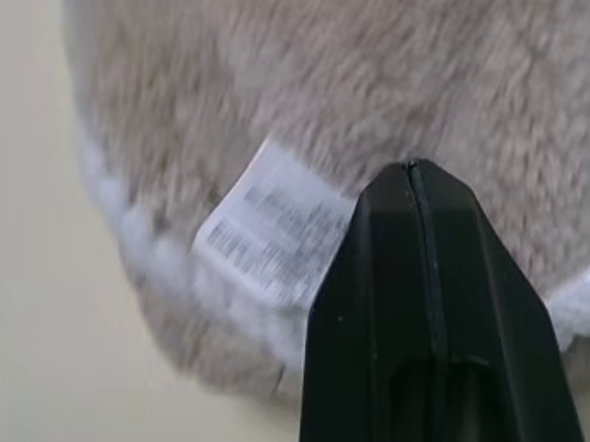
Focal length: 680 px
1. pixel x=141, y=55 vs pixel x=60, y=127, which is further away
Pixel x=60, y=127.
2. What is the depth value of pixel x=391, y=91? (in millimeters) Roughly is fine.
139 millimeters.
3. Compared with pixel x=151, y=163, is pixel x=470, y=420 closer to the camera?
Yes.
4. What distance is pixel x=168, y=269 from the camera at? (in millimeters) Roughly is fine.
142 millimeters.
